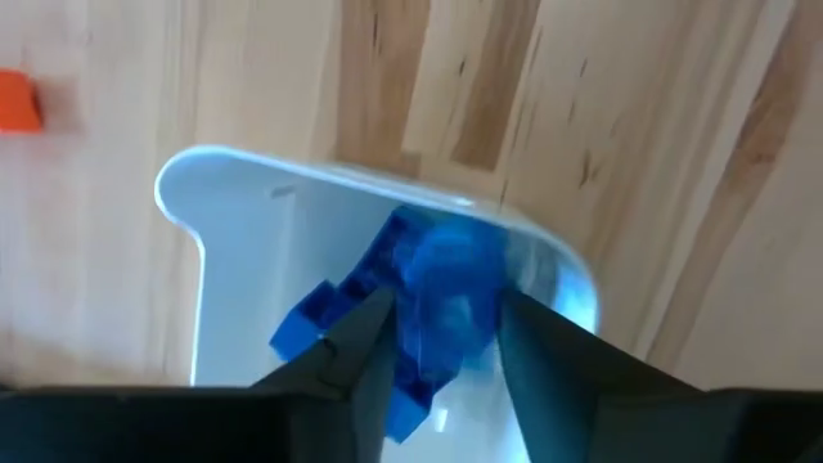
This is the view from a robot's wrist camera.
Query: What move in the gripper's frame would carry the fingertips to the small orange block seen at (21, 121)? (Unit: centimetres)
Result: left: 22.5, up: 3.7, forward: 13.5
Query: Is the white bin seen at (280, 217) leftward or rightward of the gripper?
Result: left
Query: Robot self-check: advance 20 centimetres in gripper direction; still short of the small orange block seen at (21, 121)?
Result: No.
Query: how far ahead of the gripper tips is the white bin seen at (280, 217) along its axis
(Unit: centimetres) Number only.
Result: 10.2
